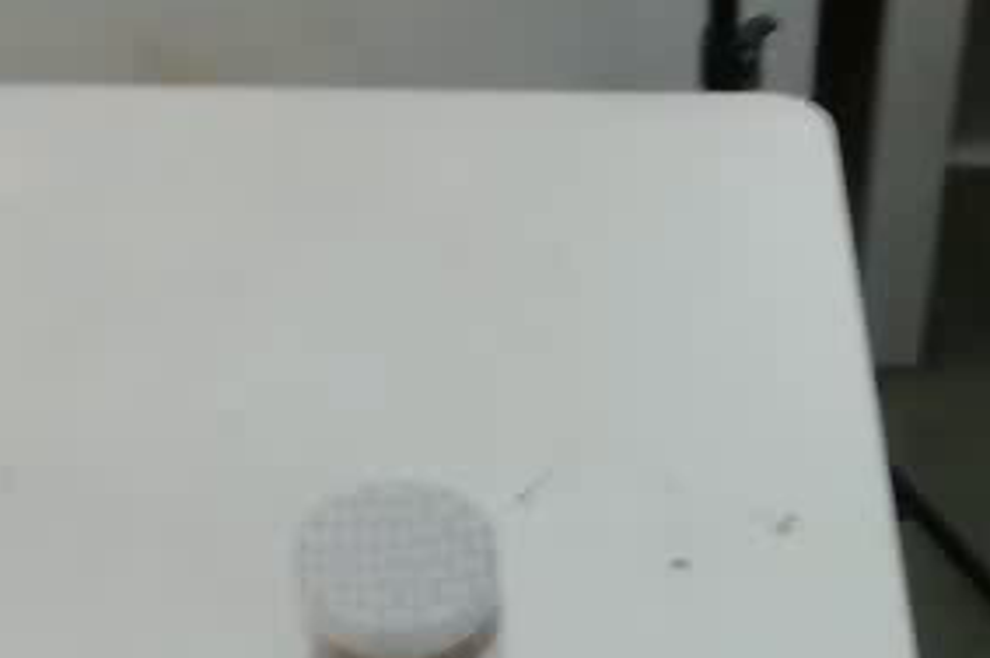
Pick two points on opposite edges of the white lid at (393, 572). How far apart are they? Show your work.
Physical size ≈ 6.0 cm
Edges: (299, 572), (495, 572)
Size in the image = 495 - 299 = 196 px
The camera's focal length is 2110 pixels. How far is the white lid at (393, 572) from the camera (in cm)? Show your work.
Distance = focal length × physical size / size in the image = 2110 × 6.0 / 196 = 64.6 cm
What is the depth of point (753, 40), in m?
1.16
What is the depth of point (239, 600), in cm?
79.7
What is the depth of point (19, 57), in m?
1.37
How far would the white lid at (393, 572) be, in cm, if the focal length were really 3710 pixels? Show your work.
Distance = focal length × physical size / size in the image = 3710 × 6.0 / 196 = 113.6 cm
